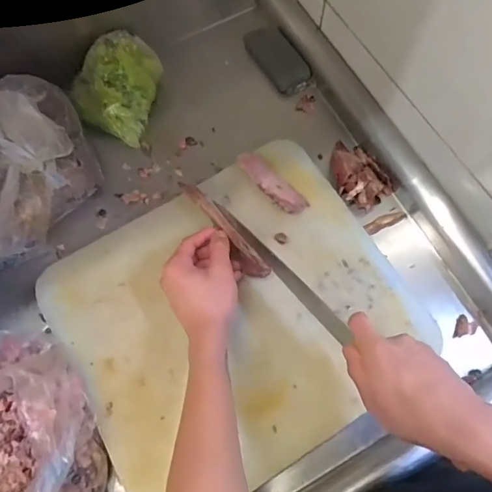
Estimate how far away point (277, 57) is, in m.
0.663
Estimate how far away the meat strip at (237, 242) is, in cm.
54.8
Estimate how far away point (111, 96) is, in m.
0.579
